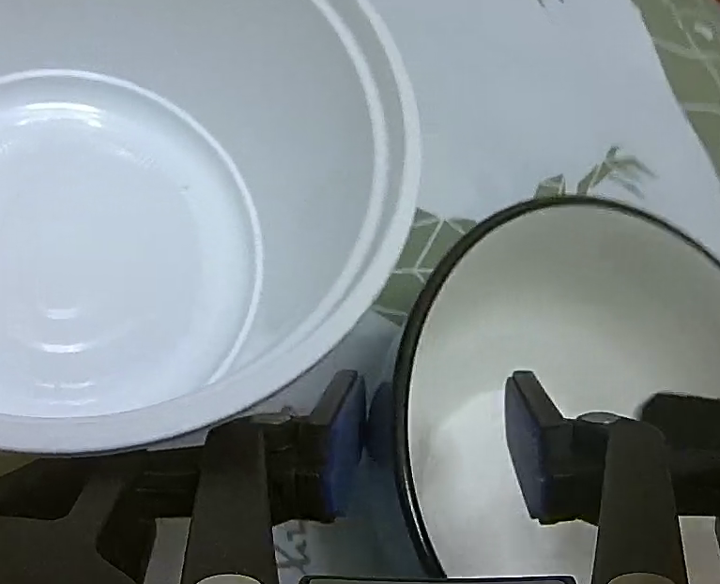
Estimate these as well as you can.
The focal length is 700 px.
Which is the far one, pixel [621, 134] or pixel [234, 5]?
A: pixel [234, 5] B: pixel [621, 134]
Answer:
B
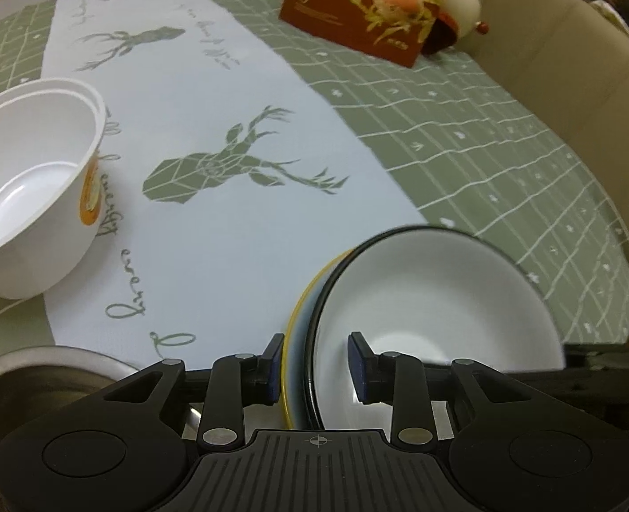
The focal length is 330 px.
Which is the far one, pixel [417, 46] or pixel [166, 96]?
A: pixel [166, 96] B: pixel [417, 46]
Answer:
B
